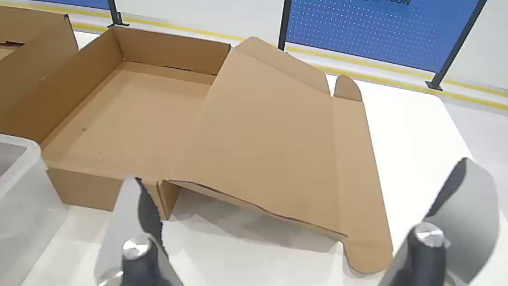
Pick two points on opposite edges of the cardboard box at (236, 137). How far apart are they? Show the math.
Physical span ≈ 48.0 cm
Opposite edges: (30, 89), (376, 170)
Span in the image = √((376 - 30)² + (170 - 89)²) = 355 px
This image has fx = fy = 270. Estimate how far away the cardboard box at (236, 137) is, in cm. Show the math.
Depth = focal length × physical span / span in the image = 270 × 48.0 / 355 = 36.5 cm
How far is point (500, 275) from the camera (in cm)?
31.5
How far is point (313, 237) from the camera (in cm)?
31.4
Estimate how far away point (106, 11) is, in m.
2.273
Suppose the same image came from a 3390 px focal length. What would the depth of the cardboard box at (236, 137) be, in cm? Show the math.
Depth = focal length × physical span / span in the image = 3390 × 48.0 / 355 = 458.4 cm
